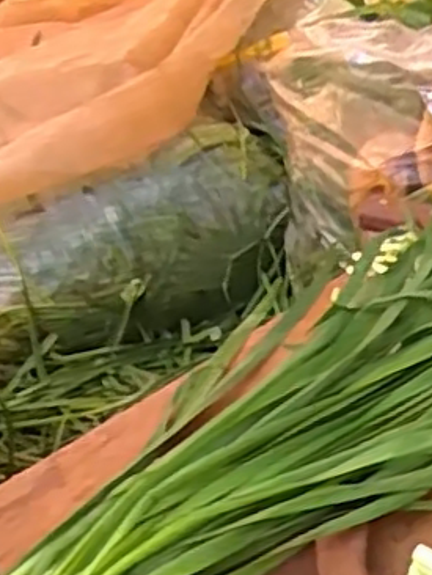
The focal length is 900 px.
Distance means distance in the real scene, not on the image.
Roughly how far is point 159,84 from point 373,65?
0.31 metres

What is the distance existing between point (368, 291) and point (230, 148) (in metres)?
0.56

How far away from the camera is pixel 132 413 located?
0.58 m

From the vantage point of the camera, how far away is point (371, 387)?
0.54 metres

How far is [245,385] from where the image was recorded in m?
0.57

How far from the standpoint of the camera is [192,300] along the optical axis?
43.52 inches

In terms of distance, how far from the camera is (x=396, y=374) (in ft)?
1.78

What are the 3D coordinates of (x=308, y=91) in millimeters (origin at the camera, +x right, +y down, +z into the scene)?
(106, -222, 1038)

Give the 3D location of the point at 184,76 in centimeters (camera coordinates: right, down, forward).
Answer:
(-3.7, -25.8, 113.6)

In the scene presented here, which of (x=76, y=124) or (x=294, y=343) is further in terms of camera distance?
(x=76, y=124)

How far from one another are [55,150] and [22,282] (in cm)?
16.2

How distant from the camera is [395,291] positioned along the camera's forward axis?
1.999 ft

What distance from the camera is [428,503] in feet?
1.52

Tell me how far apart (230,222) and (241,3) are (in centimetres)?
38.5

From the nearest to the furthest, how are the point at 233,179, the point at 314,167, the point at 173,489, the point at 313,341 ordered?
the point at 173,489 < the point at 313,341 < the point at 314,167 < the point at 233,179

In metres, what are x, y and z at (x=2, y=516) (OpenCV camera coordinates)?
(-0.126, 0.135, 0.533)

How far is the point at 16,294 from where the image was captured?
104.2 centimetres

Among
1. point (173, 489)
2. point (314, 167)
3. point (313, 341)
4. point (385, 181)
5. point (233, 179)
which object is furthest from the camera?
point (233, 179)

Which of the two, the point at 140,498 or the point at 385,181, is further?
the point at 385,181

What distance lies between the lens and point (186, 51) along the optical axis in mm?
1149

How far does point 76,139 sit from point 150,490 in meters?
0.69

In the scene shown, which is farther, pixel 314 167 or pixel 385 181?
pixel 314 167

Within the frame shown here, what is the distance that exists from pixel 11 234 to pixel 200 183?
23.1 cm
